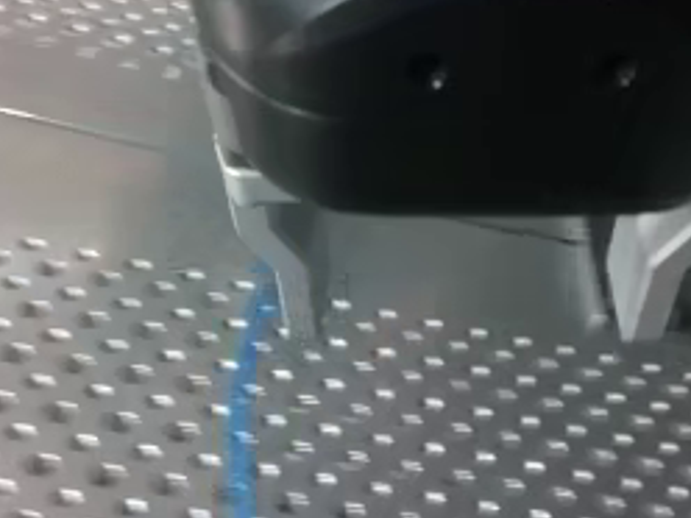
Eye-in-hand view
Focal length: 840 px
camera-to-surface at x=4, y=196 distance ... 351 mm
line length the surface at x=107, y=115 to the surface at x=4, y=196 ... 66 mm
estimated depth of the surface at x=567, y=307 ... 376 mm
camera range to the surface at x=661, y=424 ... 342 mm
